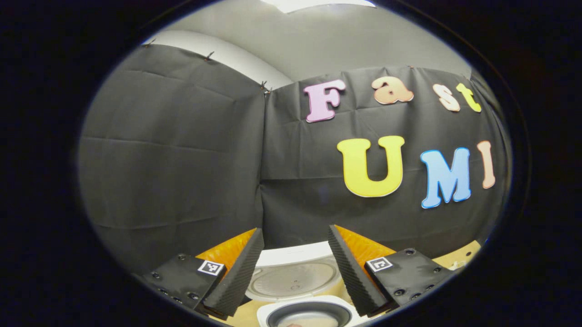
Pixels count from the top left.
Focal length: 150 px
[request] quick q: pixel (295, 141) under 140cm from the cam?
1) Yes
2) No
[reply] 1
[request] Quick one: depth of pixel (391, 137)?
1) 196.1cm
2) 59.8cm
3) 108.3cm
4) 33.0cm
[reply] 2
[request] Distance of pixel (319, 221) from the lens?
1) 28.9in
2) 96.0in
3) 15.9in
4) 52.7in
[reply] 1
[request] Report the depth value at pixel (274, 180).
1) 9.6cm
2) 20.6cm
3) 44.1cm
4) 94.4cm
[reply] 4
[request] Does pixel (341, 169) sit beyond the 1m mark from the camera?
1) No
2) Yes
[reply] 1
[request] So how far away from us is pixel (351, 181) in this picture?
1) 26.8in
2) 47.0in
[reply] 1
